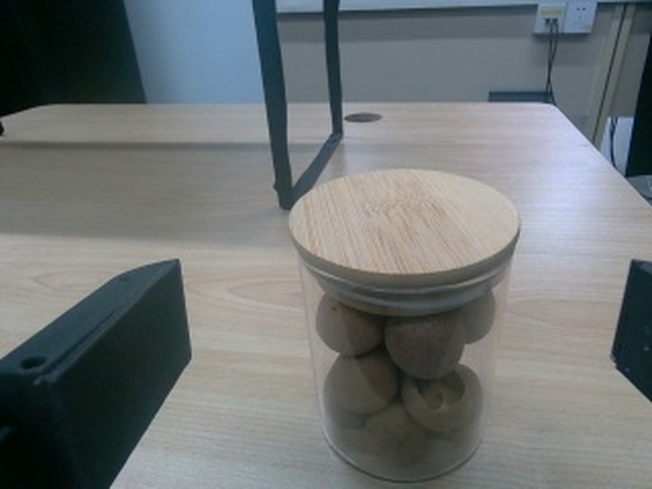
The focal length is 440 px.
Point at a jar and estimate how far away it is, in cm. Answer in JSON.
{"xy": [404, 233], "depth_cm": 11.2}
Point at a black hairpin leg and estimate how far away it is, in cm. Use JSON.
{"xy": [269, 33], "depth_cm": 24.7}
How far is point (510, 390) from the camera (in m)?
0.162
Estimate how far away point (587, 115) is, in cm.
153.4
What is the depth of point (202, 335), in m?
0.195
